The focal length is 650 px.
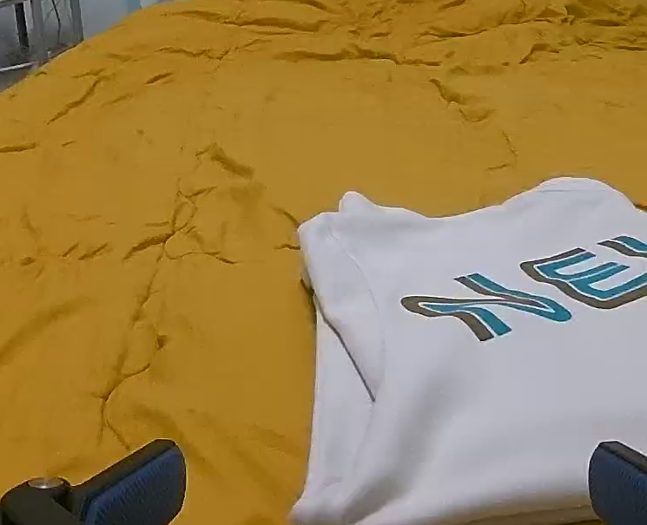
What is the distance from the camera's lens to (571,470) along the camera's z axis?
0.213 m

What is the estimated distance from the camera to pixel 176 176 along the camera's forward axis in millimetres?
634

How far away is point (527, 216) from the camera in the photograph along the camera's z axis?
44.9 cm

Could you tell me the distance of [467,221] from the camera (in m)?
0.453

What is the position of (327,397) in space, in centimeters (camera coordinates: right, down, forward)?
(0.2, 6.2, 29.4)

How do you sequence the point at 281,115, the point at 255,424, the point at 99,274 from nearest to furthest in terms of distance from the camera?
the point at 255,424
the point at 99,274
the point at 281,115

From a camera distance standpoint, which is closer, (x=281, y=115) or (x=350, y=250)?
(x=350, y=250)

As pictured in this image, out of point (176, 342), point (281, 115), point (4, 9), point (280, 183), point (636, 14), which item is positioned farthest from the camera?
point (4, 9)

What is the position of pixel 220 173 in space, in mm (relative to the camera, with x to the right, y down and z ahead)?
(-103, -88, 630)

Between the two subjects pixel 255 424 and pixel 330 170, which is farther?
pixel 330 170

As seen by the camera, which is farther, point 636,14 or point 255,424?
point 636,14

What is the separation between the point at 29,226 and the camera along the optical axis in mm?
541

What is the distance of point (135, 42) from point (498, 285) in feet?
3.459

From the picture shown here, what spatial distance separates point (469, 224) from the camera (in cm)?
44.9

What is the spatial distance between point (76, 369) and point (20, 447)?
6.6 cm

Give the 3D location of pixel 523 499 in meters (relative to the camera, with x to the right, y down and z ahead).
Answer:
(0.069, 0.084, 0.209)

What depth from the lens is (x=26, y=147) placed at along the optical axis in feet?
2.545

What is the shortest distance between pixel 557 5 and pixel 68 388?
4.822 ft

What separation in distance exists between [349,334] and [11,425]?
0.179 metres

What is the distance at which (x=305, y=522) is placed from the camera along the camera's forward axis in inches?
8.22

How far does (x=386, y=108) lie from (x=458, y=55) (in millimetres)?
411

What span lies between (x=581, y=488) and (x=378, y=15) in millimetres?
1457

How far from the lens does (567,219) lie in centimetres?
43.8
